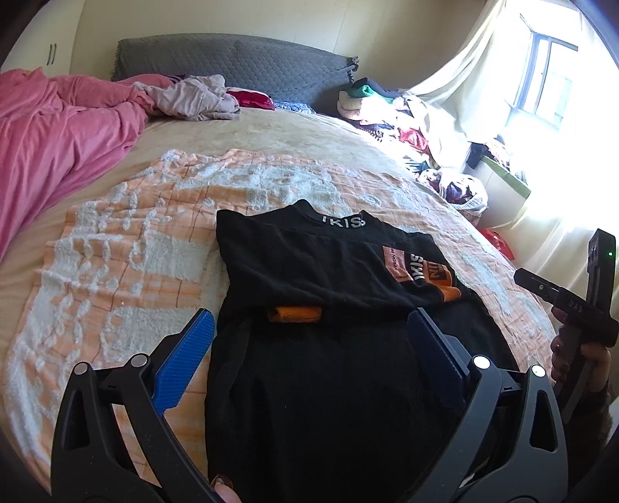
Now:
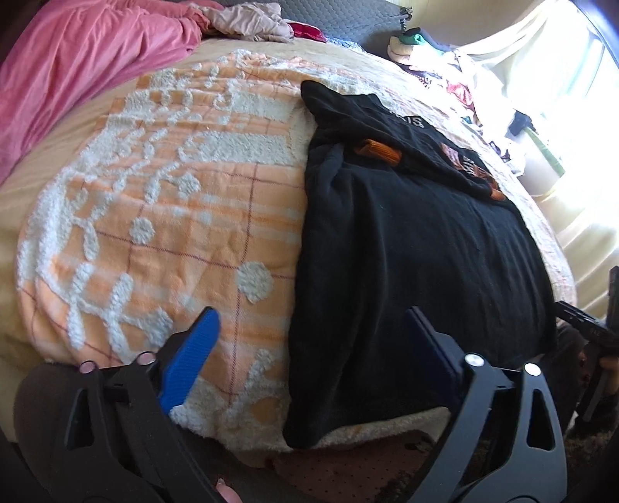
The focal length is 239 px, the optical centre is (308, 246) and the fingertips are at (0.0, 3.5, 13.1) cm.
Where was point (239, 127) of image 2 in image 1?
[151, 300]
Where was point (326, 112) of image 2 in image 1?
[236, 270]
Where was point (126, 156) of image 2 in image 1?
[61, 334]
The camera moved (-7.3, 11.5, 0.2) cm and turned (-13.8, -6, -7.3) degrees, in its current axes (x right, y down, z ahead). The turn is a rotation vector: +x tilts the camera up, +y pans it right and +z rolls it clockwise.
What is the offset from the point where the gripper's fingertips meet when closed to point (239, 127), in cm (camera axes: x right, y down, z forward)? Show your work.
In image 1: (151, 300)
Lens distortion: too large to triangulate
Depth by eye ≈ 23.4 cm
Right of the camera ≈ -7.7 cm
Down from the camera ≈ -13.2 cm
Offset = (right, down, depth) − fingertips = (-7.7, -13.2, 23.4) − (0.0, 3.5, 13.1) = (-7.7, -16.7, 10.3) cm
Between the fingers? no
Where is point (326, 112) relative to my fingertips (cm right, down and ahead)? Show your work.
In image 1: (236, 270)
Lens distortion: too large to triangulate
Depth by eye ≈ 25.4 cm
Right of the camera ≈ 2.1 cm
Down from the camera ≈ -16.2 cm
Offset = (right, down, depth) − fingertips = (2.1, -16.2, 25.4) − (0.0, 3.5, 13.1) = (2.1, -19.7, 12.3) cm
Between the fingers? no
